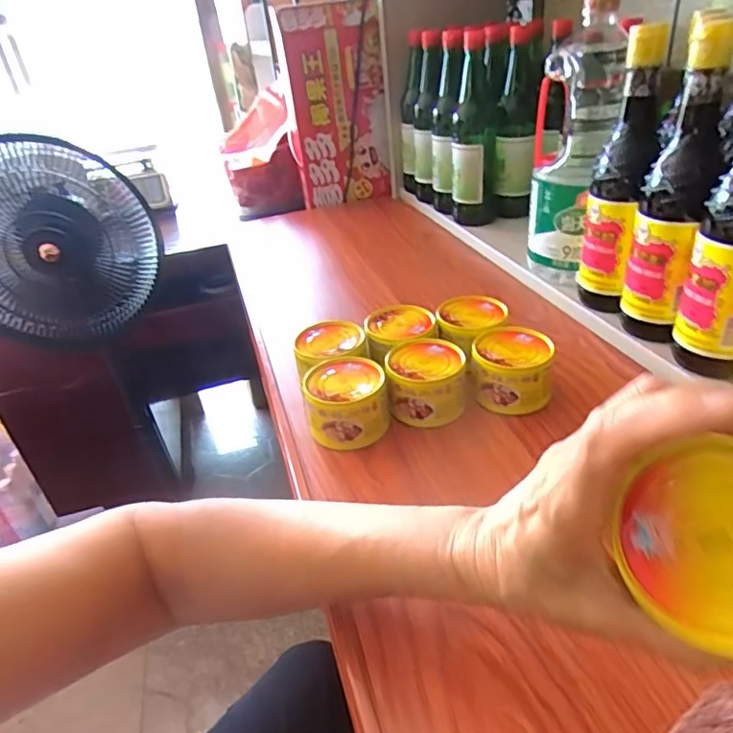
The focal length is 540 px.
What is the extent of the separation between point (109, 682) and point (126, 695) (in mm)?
59

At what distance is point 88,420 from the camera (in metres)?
1.342

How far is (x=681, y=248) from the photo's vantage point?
1.546ft

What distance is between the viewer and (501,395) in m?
0.477

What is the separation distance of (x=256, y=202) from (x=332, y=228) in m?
0.351

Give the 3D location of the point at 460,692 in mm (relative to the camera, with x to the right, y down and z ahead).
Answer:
(50, 175, 288)

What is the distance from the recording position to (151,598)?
0.321m

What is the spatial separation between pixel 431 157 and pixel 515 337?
56.7 cm

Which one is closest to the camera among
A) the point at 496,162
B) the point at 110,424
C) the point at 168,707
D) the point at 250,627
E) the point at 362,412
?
the point at 362,412

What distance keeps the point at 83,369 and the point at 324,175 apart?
719 millimetres

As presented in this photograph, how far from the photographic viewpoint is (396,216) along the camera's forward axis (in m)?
1.057

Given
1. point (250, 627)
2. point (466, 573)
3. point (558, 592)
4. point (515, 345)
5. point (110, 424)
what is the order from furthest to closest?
point (110, 424) > point (250, 627) > point (515, 345) > point (466, 573) > point (558, 592)

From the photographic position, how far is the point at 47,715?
1.148 m

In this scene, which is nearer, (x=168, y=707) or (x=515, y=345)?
(x=515, y=345)

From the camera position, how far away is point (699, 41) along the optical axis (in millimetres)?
419

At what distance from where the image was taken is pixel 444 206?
949mm

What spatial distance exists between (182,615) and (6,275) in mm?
818

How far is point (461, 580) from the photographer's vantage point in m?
0.251

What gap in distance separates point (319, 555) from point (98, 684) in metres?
1.212

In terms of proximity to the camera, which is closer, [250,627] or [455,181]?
[455,181]

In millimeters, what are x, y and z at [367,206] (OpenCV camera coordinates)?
(3, -344, 1158)

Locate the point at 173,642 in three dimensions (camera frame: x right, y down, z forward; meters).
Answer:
(-0.439, 0.626, 1.221)
